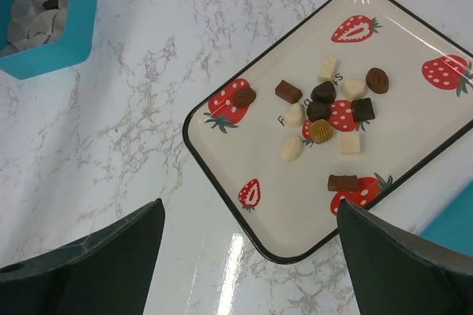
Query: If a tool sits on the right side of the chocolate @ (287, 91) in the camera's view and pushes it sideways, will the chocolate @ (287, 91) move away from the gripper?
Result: no
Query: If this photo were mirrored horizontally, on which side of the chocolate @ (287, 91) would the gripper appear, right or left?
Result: right
